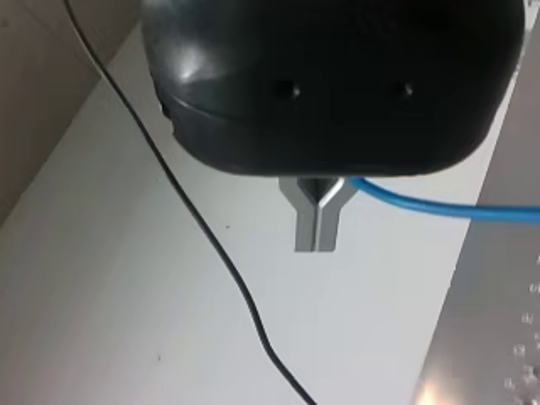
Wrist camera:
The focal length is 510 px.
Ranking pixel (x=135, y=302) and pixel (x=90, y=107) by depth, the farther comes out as pixel (x=90, y=107).
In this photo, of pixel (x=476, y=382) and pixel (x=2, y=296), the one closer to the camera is pixel (x=476, y=382).
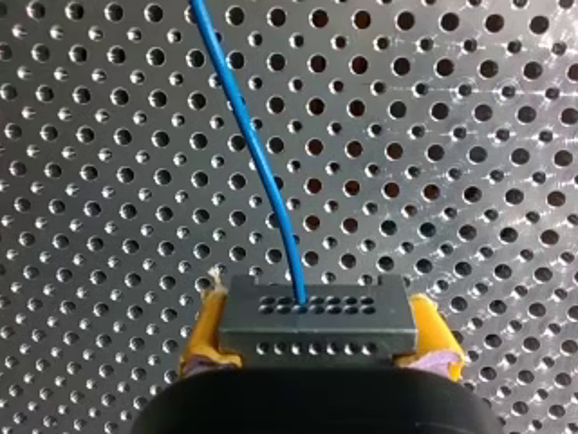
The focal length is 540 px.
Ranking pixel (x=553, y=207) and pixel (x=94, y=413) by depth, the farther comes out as pixel (x=94, y=413).
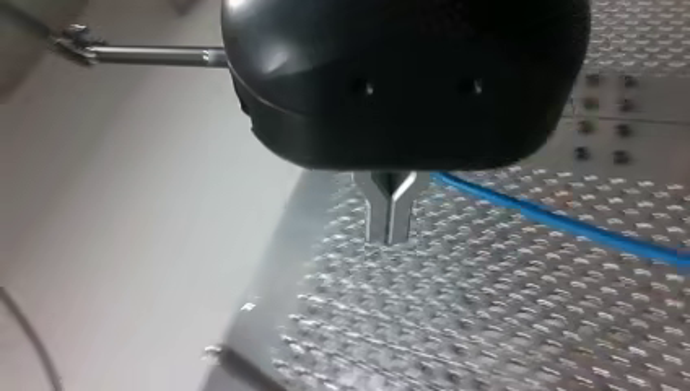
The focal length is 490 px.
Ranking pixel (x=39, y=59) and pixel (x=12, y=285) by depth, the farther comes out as pixel (x=39, y=59).
